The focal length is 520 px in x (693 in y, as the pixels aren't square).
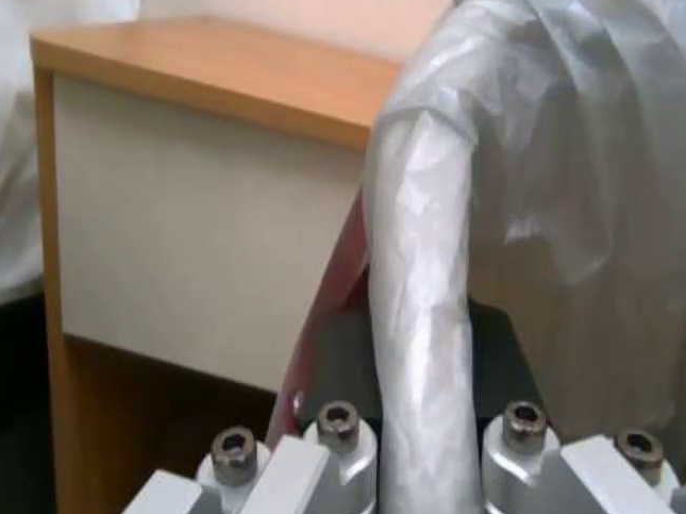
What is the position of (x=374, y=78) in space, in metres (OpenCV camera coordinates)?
(0.029, -0.122, 0.479)

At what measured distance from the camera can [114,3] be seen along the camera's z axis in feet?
1.80

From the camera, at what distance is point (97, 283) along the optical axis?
379 mm

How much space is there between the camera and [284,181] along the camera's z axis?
0.33m

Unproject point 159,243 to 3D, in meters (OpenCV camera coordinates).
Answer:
(-0.126, -0.007, 0.361)

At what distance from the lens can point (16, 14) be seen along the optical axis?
16.31 inches

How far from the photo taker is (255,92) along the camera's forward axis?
12.53 inches

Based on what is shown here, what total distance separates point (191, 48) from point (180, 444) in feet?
1.27

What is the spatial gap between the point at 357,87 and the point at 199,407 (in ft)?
1.42

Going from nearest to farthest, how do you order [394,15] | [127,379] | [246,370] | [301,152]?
[301,152], [246,370], [127,379], [394,15]

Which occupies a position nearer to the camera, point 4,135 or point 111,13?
point 4,135

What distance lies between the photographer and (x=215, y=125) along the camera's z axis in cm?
32.8

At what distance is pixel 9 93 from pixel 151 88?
6.30 inches

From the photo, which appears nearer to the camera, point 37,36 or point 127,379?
point 37,36

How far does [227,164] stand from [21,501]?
492 mm

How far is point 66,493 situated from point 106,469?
57 mm

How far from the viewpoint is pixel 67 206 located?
0.36 metres

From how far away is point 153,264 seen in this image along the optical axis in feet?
1.20

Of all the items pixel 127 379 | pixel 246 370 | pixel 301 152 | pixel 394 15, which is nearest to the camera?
pixel 301 152

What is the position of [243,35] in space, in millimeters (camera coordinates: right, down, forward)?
(-100, -167, 533)

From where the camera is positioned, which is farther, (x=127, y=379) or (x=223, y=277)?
(x=127, y=379)

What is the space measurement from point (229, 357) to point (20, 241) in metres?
0.20

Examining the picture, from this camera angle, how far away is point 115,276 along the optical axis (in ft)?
1.23
